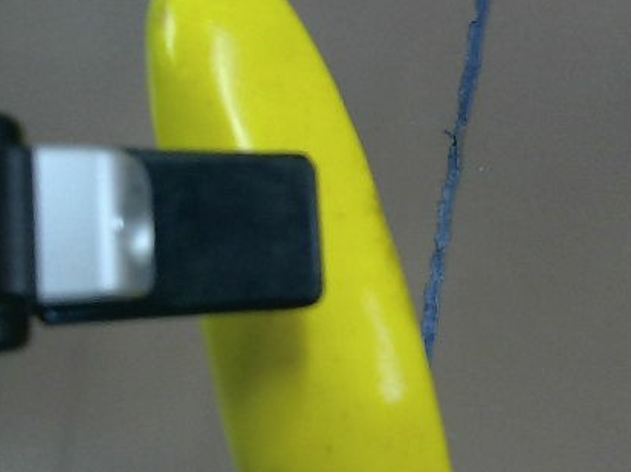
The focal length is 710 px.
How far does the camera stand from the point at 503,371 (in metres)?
0.364

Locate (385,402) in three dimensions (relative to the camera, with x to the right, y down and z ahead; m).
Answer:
(0.012, 0.028, 0.118)

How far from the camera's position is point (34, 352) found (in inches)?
18.71

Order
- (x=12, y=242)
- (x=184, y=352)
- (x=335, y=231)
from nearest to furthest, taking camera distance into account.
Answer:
(x=12, y=242) → (x=335, y=231) → (x=184, y=352)

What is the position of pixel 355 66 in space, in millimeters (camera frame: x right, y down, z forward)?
(23, -97, 403)

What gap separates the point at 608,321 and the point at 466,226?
0.083 meters

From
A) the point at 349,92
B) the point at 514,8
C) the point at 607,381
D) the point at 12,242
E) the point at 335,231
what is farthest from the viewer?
the point at 349,92

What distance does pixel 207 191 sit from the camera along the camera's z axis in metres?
0.096

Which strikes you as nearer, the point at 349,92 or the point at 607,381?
the point at 607,381

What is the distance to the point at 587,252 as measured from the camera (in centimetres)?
35.3

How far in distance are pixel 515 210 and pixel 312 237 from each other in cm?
28.3

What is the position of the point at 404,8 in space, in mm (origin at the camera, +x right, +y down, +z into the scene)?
(49, -127, 394)

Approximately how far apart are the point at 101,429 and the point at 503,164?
0.297m

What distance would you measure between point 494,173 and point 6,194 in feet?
1.039

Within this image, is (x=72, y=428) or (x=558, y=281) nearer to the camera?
(x=558, y=281)

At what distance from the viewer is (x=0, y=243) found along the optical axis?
0.274 ft

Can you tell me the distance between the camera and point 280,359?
0.120 m

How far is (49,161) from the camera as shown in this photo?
0.284ft

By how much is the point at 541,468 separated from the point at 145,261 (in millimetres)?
318

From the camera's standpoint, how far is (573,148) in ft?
1.175

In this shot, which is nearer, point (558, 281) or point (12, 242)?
point (12, 242)

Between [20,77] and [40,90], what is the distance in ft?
0.071

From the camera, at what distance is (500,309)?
366 mm
